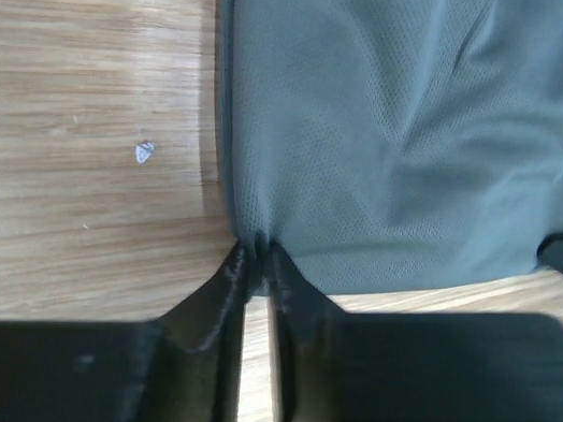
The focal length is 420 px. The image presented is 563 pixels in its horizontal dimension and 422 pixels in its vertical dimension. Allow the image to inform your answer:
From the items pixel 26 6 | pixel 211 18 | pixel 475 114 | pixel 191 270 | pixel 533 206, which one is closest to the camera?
pixel 26 6

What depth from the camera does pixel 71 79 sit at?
112 mm

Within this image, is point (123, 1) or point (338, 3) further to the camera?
point (338, 3)

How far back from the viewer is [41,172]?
0.116m

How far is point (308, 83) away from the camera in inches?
5.47

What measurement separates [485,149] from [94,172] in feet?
0.495

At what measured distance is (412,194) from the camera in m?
0.169

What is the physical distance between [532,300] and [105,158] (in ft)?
0.805

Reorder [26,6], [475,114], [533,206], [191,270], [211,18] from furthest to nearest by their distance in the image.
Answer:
1. [533,206]
2. [475,114]
3. [191,270]
4. [211,18]
5. [26,6]

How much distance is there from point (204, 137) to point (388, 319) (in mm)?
109

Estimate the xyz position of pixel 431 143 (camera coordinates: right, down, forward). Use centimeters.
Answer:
(5.9, -2.7, 16.6)

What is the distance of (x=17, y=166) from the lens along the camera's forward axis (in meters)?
0.113

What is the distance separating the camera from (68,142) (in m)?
0.117

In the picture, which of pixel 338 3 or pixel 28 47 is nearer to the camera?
pixel 28 47

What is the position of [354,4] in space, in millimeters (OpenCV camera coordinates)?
(23, -66, 134)

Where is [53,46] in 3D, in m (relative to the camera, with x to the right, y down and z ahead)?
(-0.060, -0.043, 0.108)

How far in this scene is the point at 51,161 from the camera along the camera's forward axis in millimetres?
116

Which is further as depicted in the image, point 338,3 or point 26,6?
point 338,3

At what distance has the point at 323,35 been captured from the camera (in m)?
0.136

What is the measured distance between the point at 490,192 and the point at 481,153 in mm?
18

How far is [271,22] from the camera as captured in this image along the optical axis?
0.128m

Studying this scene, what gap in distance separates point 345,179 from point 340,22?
0.054m
